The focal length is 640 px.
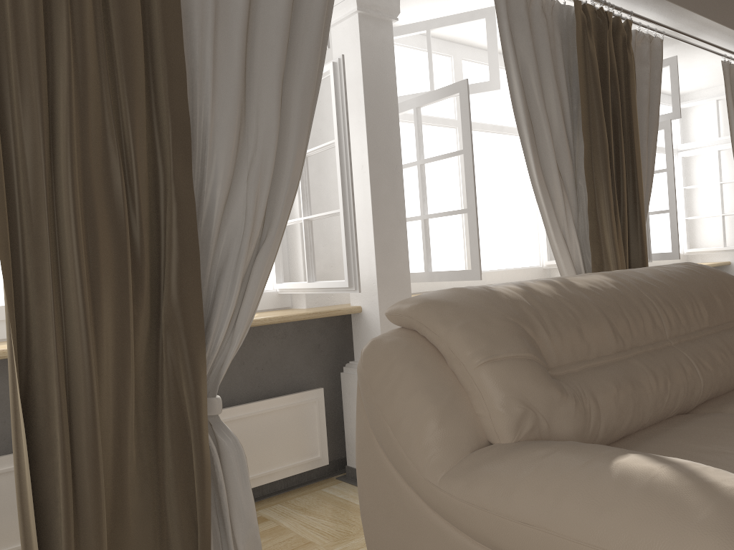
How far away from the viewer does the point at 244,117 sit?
6.60 feet

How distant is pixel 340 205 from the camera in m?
2.45

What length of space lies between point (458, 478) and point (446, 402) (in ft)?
0.62

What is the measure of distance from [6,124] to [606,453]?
1.57 metres

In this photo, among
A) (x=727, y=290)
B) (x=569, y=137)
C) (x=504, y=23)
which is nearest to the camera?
(x=727, y=290)

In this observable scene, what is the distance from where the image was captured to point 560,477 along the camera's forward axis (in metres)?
1.24

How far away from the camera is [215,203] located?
6.32 feet

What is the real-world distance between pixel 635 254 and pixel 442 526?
235 centimetres

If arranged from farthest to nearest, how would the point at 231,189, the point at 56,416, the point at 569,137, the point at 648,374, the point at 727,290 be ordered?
1. the point at 569,137
2. the point at 727,290
3. the point at 231,189
4. the point at 648,374
5. the point at 56,416

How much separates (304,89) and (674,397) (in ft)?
4.95

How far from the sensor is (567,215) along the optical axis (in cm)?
307

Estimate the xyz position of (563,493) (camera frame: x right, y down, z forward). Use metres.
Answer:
(0.37, 0.42, 1.21)

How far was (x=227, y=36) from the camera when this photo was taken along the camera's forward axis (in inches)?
77.1

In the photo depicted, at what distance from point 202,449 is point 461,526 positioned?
0.77m

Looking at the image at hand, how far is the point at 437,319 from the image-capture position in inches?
64.6

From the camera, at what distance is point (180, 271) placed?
5.81 ft

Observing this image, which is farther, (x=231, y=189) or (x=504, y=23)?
(x=504, y=23)

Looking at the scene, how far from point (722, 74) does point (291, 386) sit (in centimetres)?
437

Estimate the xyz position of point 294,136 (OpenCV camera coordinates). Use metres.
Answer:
(-0.24, -0.46, 2.11)

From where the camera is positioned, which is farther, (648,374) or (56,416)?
(648,374)

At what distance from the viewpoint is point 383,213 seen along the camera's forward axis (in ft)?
9.24

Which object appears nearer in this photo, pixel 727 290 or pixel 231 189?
pixel 231 189

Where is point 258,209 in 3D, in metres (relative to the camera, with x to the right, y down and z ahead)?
(-0.34, -0.21, 2.00)
